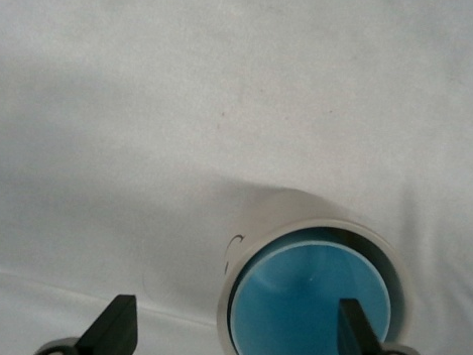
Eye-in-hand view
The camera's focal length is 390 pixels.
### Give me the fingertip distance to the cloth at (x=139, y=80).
0.155m

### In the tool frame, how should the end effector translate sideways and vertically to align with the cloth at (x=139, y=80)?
left 0.065m, then up 0.112m

